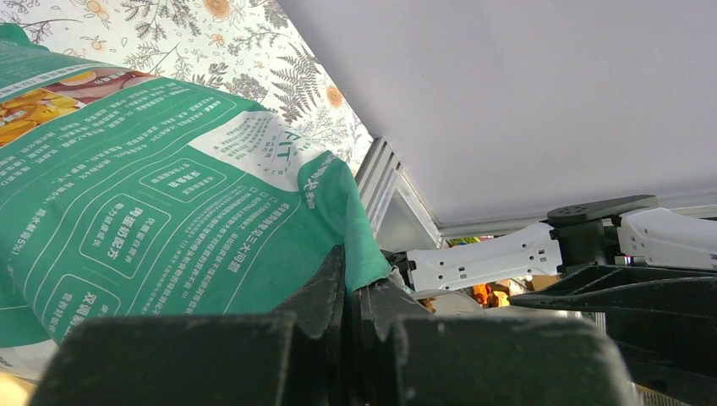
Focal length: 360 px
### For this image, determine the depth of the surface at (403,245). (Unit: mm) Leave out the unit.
775

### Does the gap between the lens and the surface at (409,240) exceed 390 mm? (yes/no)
yes

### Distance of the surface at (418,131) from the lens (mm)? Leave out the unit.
722

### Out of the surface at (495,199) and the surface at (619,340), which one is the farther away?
surface at (495,199)

